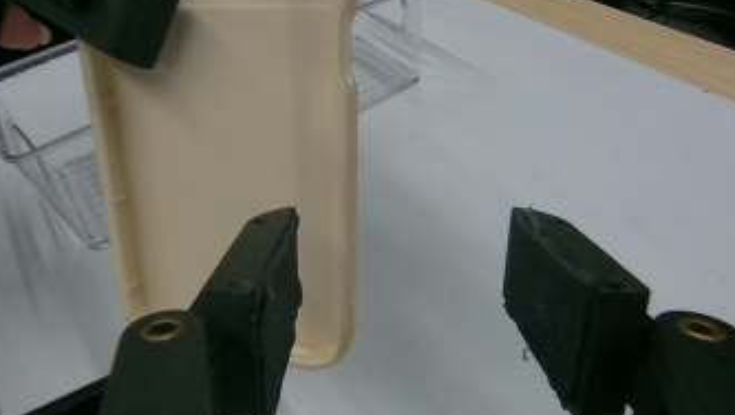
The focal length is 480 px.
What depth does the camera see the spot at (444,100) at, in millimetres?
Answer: The camera is 339 millimetres from the spot at (444,100).
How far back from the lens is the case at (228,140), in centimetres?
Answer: I'd estimate 14.4 centimetres.
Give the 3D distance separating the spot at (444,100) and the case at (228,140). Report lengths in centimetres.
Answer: They're about 22.4 centimetres apart.
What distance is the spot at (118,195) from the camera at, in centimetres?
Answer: Somewhere near 15.3 centimetres.
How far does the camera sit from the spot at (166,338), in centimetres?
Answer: Looks like 6.4 centimetres.
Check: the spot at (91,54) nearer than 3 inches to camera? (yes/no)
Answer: no
